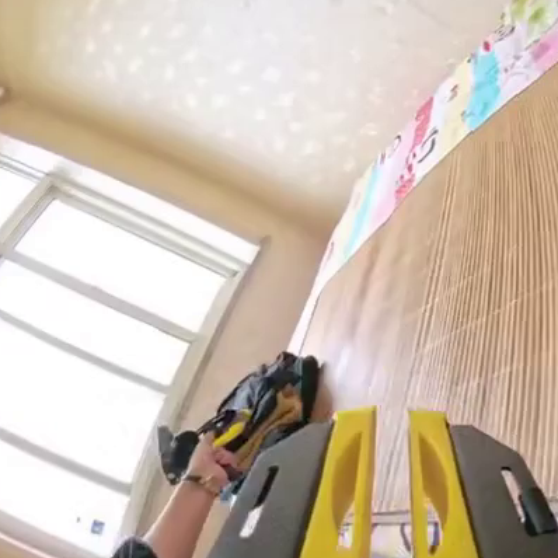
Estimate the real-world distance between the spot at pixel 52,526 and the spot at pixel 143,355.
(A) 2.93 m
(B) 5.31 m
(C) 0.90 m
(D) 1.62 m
(C)
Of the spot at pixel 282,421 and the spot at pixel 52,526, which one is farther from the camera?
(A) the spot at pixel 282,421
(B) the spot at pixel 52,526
(B)
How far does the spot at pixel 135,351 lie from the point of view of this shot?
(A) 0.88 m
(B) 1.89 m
(B)
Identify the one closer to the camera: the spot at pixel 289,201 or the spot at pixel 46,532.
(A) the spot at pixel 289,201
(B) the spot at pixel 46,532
(B)
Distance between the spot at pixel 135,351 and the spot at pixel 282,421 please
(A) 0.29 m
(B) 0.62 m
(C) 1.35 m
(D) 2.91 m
(C)
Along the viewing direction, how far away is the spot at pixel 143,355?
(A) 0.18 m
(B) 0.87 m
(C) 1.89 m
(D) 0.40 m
(C)
